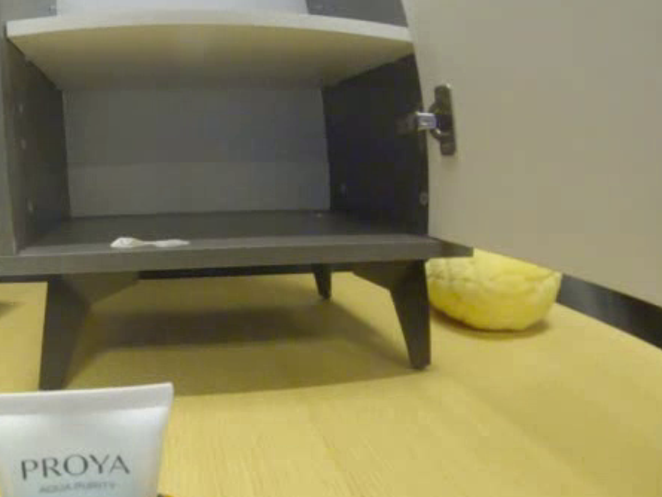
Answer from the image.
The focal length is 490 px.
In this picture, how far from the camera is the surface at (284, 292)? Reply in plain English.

It's 711 millimeters away.

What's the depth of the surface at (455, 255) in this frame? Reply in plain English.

Depth: 405 millimeters.

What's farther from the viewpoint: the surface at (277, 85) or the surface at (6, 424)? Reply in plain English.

I think the surface at (277, 85).

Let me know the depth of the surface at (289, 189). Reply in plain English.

The surface at (289, 189) sits about 661 millimeters away.

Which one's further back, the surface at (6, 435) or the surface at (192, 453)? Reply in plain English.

Farther: the surface at (192, 453)

